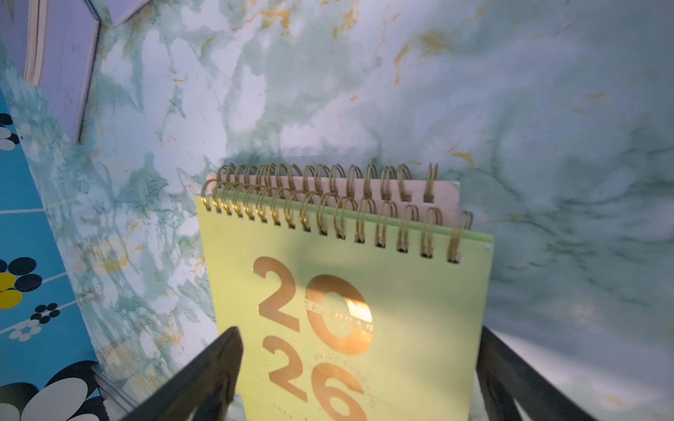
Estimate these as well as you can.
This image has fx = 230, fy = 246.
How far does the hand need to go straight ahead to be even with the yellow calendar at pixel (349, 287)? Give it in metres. About 0.012 metres.
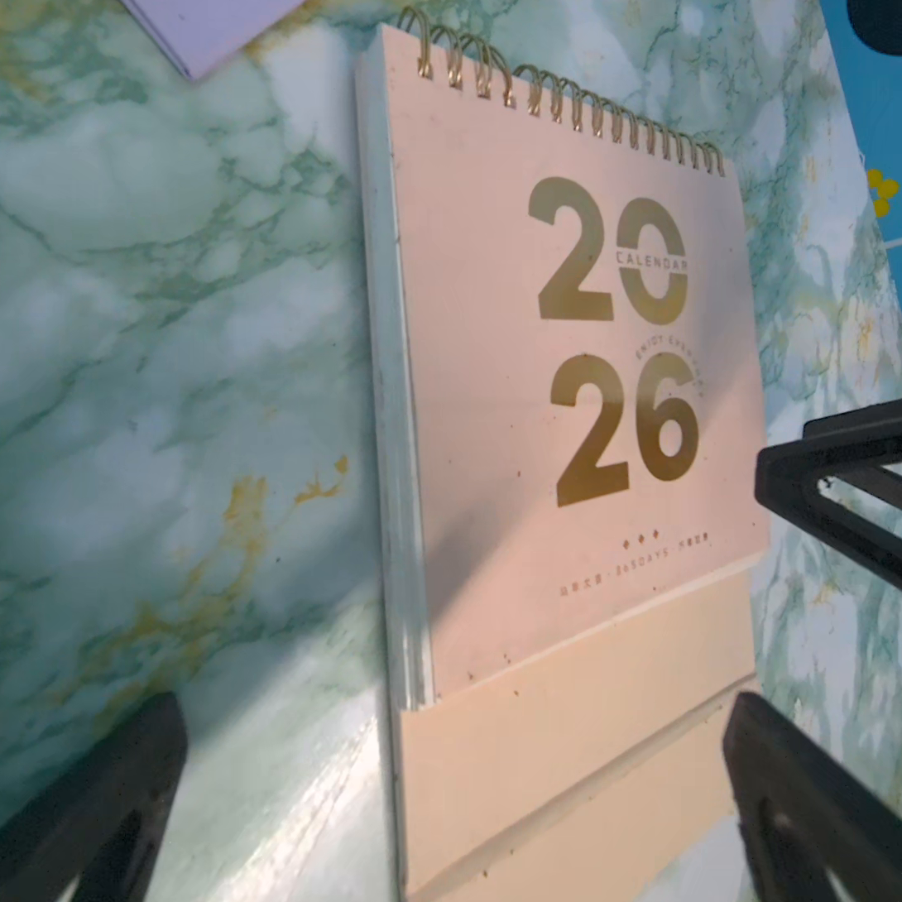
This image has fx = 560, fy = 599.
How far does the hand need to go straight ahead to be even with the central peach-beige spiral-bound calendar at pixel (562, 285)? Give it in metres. About 0.082 metres.
